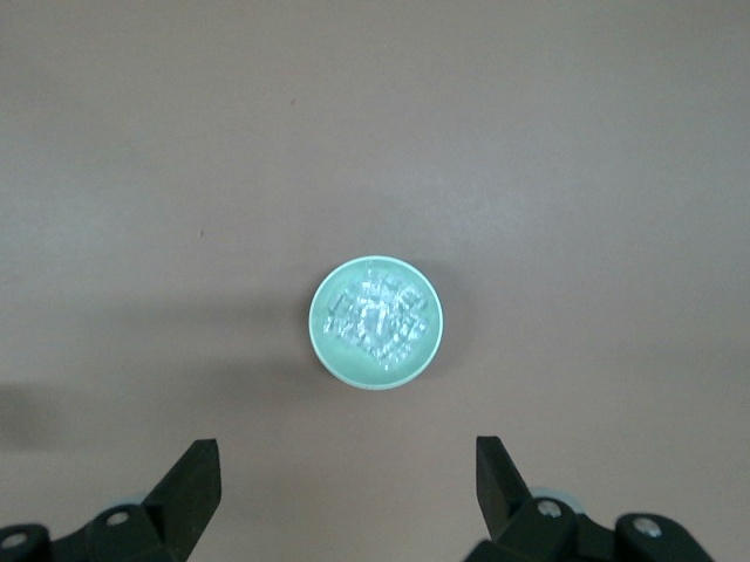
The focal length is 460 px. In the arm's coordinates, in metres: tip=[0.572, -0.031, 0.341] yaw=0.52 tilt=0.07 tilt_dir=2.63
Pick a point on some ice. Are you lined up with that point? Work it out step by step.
Ice: pixel (376, 315)
Spot straight below the gripper: (375, 322)
Offset right in the image ≈ 0.002 m
Offset up in the image ≈ 0.007 m
Image right, in the arm's axes = (cos(yaw), sin(yaw)) = (cos(0.52), sin(0.52)) = (0.868, 0.497)
Image up, in the arm's axes = (-sin(yaw), cos(yaw)) = (-0.497, 0.868)
Move = offset right × image right + offset up × image up = 0.002 × (0.868, 0.497) + 0.007 × (-0.497, 0.868) = (-0.002, 0.007) m
Target = tip + move = (0.572, -0.031) + (-0.002, 0.007) = (0.570, -0.024) m
Distance to move = √((-0.002)² + 0.007²) = 0.007 m
Lined up (within 0.02 m)? 0.007 < 0.02, so yes
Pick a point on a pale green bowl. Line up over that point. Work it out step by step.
Pale green bowl: pixel (349, 363)
Spot straight below the gripper: (375, 322)
Offset right in the image ≈ -0.027 m
Offset up in the image ≈ -0.042 m
Image right, in the arm's axes = (cos(yaw), sin(yaw)) = (cos(0.52), sin(0.52)) = (0.868, 0.497)
Image up, in the arm's axes = (-sin(yaw), cos(yaw)) = (-0.497, 0.868)
Move = offset right × image right + offset up × image up = -0.027 × (0.868, 0.497) + (-0.042) × (-0.497, 0.868) = (-0.003, -0.050) m
Target = tip + move = (0.572, -0.031) + (-0.003, -0.050) = (0.569, -0.081) m
Distance to move = √((-0.003)² + (-0.050)²) = 0.050 m
Lined up before moving (within 0.02 m)? 0.050 ≥ 0.02, so no
